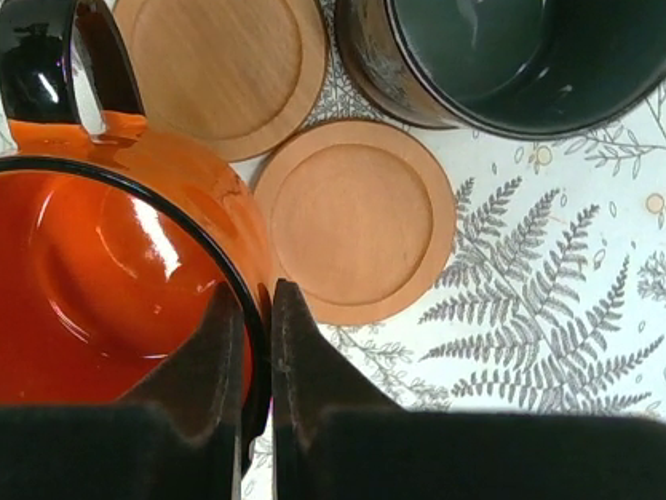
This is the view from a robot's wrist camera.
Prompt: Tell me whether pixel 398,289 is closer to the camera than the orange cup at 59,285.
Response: no

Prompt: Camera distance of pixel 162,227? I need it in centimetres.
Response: 16.7 centimetres

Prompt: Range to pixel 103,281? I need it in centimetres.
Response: 17.7 centimetres

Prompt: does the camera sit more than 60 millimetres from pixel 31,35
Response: yes

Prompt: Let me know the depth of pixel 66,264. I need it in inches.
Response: 6.7 inches

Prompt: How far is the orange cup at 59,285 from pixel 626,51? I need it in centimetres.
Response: 18.2 centimetres

